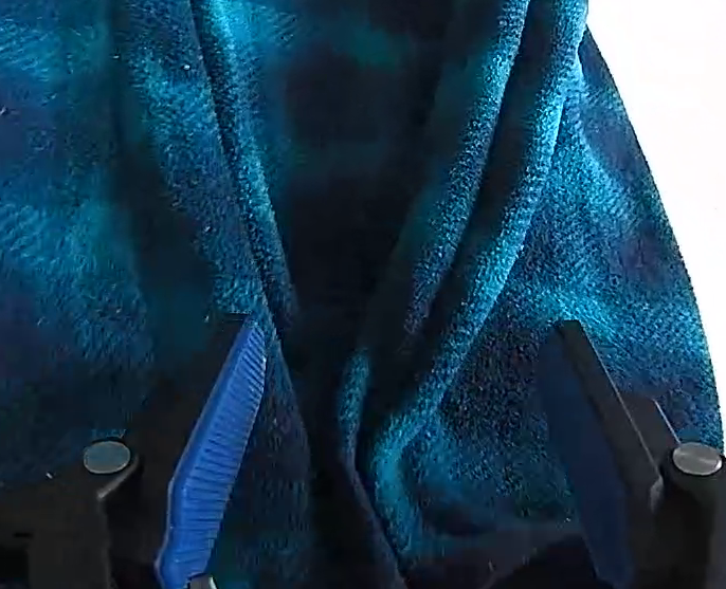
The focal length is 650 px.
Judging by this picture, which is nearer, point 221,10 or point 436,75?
point 221,10

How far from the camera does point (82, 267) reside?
0.435 ft

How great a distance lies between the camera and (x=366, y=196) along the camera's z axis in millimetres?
184

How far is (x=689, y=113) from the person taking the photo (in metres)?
0.398

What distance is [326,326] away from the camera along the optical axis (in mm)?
164

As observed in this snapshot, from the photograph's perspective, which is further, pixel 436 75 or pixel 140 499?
pixel 436 75

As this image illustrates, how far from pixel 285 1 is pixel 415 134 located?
61 millimetres

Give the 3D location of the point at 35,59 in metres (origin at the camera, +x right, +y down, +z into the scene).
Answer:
(-0.080, -0.053, 0.135)

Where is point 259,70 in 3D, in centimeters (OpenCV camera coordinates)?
(-3.1, -6.4, 17.9)

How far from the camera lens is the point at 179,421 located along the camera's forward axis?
0.093 m

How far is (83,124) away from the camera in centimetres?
14.0

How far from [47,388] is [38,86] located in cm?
7.0

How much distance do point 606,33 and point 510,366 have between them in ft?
0.970

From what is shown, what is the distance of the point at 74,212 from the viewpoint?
0.135 meters

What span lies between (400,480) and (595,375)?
2.60 inches

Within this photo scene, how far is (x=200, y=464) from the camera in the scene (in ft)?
0.292

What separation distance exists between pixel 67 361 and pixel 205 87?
0.077 m

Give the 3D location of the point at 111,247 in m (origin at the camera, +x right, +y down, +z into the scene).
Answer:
(-0.056, -0.009, 0.138)

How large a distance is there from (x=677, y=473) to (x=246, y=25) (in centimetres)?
16.6

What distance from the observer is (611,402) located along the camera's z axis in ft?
0.308

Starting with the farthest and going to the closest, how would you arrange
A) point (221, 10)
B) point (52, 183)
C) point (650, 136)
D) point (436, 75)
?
point (650, 136) → point (436, 75) → point (221, 10) → point (52, 183)

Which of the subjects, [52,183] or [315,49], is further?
[315,49]

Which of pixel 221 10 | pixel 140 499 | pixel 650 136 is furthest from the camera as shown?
pixel 650 136
